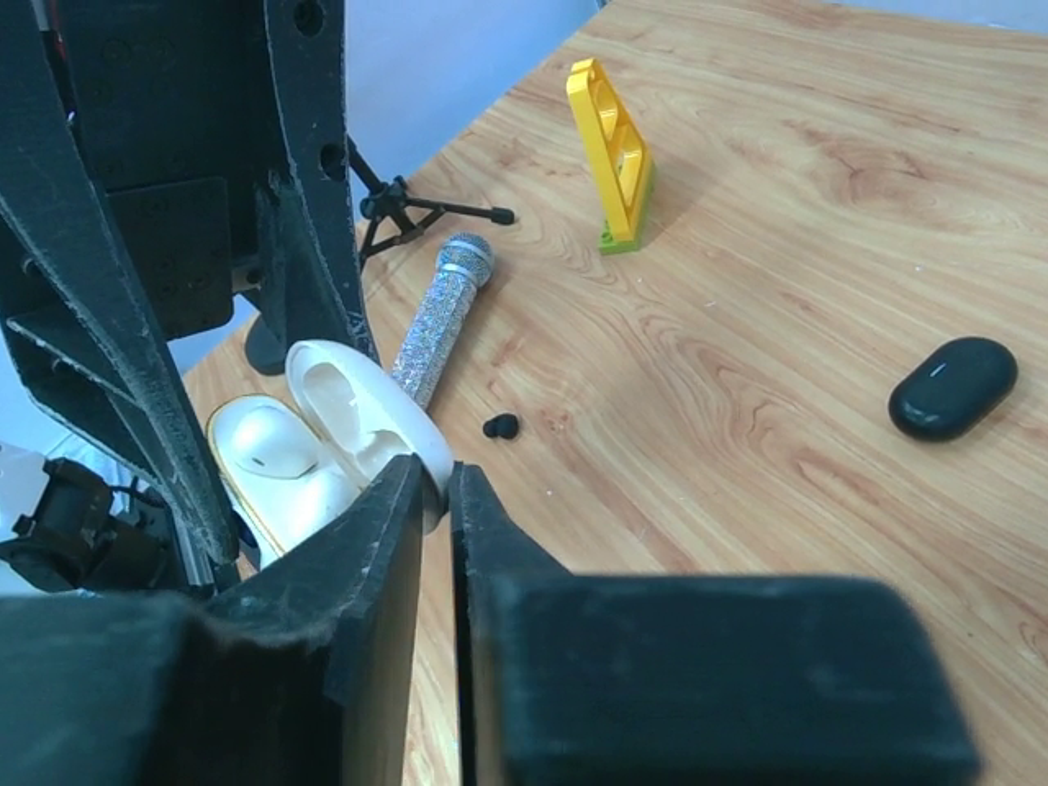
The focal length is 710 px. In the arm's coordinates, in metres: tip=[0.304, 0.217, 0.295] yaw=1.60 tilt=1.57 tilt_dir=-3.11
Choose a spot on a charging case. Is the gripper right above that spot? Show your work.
Charging case: at (367, 424)
Where the gripper would land: (718, 756)
Error right in the image ~ -0.016 m
Error up in the image ~ 0.015 m
Image right, in the arm's axes = (cos(yaw), sin(yaw)) = (cos(1.60), sin(1.60)) = (-0.029, 1.000)
Image up, in the arm's axes = (-sin(yaw), cos(yaw)) = (-1.000, -0.029)
Move = error right * image right + error up * image up = -0.016 * (-0.029, 1.000) + 0.015 * (-1.000, -0.029) = (-0.015, -0.016) m
Goal = tip + move = (0.304, 0.217) + (-0.015, -0.016) = (0.289, 0.201) m
Distance to move = sqrt((-0.015)**2 + (-0.016)**2) = 0.022 m
Lined up (within 0.02 m)? 0.022 >= 0.02, so no
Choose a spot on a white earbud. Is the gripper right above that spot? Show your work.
White earbud: at (275, 442)
Where the gripper would land: (718, 756)
Error right in the image ~ -0.036 m
Error up in the image ~ 0.012 m
Image right, in the arm's axes = (cos(yaw), sin(yaw)) = (cos(1.60), sin(1.60)) = (-0.029, 1.000)
Image up, in the arm's axes = (-sin(yaw), cos(yaw)) = (-1.000, -0.029)
Move = error right * image right + error up * image up = -0.036 * (-0.029, 1.000) + 0.012 * (-1.000, -0.029) = (-0.011, -0.036) m
Goal = tip + move = (0.304, 0.217) + (-0.011, -0.036) = (0.293, 0.181) m
Distance to move = sqrt((-0.011)**2 + (-0.036)**2) = 0.038 m
Lined up (within 0.02 m)? 0.038 >= 0.02, so no
